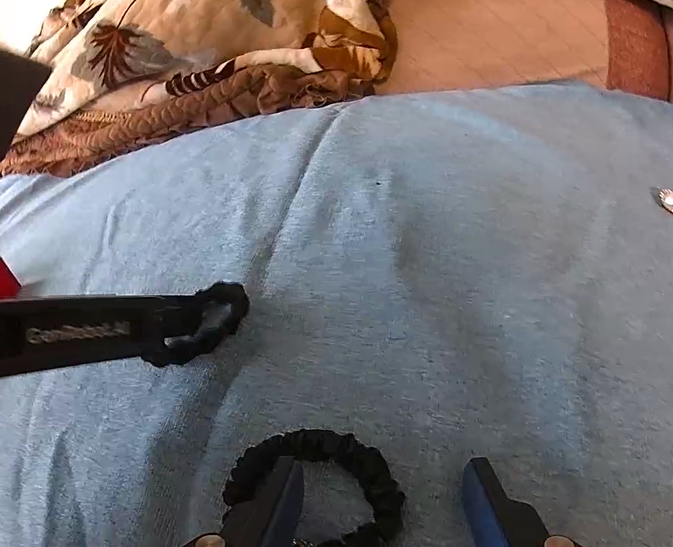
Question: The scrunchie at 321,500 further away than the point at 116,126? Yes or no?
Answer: no

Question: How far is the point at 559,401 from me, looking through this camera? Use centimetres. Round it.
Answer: approx. 12 centimetres

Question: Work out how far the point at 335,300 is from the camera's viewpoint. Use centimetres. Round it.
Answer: approx. 18 centimetres

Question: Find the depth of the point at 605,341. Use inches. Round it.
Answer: approx. 5 inches

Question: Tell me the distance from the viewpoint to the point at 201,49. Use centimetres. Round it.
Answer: approx. 38 centimetres

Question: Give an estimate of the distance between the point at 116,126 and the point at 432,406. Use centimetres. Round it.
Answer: approx. 51 centimetres

